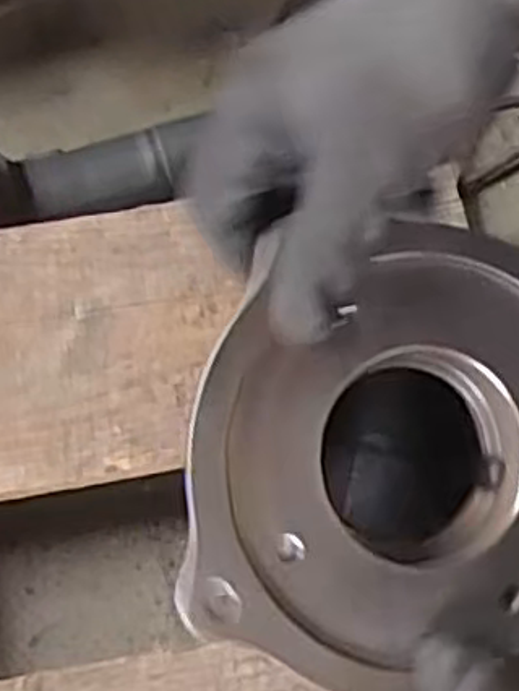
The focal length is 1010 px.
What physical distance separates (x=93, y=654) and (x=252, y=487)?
0.273 m

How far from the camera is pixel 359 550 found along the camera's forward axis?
1.128 ft

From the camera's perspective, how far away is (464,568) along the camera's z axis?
0.349 m

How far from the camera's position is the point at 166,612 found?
1.900 feet

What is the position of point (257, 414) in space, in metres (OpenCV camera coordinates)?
(0.000, 0.022, 0.340)

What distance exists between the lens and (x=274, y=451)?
0.341 meters

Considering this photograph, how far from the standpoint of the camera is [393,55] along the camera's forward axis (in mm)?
295

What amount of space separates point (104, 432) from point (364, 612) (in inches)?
7.61

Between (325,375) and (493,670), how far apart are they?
105 mm

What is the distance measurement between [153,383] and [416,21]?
0.844 ft

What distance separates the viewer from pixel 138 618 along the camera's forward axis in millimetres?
577

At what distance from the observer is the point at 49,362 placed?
50.4 centimetres

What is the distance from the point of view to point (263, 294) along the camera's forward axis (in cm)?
34.5

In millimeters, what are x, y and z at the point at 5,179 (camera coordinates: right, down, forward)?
(-151, -101, 607)

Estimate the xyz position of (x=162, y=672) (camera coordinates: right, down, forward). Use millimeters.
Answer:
(-41, 139, 461)

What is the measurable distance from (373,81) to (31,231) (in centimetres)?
27.8

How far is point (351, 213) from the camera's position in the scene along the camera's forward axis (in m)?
0.311
